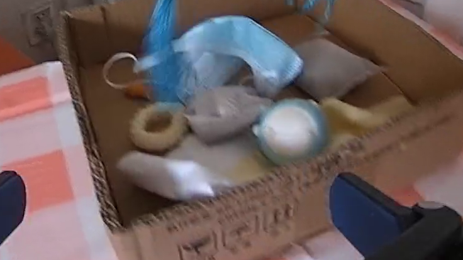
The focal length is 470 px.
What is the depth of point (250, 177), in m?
0.27
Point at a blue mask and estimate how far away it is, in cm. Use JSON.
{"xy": [234, 52], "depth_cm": 38.3}
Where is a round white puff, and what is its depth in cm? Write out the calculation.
Location: (289, 132)
Edge pixels: (257, 142), (326, 117)
Apparent size = sqrt((326 - 257)^2 + (142 - 117)^2) = 73 px
Actual size: about 4.6 cm
Depth = focal length * actual size / apparent size = 470 * 4.6 / 73 = 29.6 cm
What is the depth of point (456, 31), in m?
0.47
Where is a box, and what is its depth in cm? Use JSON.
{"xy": [309, 209], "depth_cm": 24.9}
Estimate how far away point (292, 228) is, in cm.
25.4
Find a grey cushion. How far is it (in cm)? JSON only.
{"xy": [333, 66], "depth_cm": 35.5}
